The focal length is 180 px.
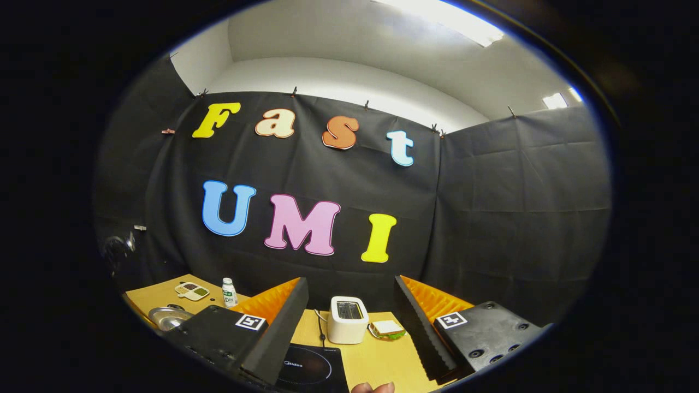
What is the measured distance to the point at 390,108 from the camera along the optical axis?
49.37 inches

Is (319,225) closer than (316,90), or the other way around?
(319,225)

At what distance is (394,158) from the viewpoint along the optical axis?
1037 millimetres

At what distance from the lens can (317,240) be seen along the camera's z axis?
0.891m

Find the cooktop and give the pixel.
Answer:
(308,368)

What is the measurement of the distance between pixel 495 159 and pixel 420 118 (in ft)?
2.483

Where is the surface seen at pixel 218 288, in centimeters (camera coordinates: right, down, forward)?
(-73.4, 55.1, 64.5)

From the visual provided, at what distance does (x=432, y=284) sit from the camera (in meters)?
0.882

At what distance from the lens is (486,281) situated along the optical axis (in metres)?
0.591

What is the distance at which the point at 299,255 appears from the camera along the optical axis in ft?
2.839

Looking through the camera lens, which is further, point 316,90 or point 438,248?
point 316,90

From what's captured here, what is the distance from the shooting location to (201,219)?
28.67 inches

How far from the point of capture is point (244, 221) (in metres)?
0.830

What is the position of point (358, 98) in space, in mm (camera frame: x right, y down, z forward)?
(69, -992, 1262)

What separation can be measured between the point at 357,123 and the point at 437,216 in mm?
856

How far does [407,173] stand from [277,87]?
1.194 metres

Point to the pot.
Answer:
(166,316)

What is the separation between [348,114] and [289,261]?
1094 mm

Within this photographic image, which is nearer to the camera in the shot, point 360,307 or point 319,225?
point 360,307
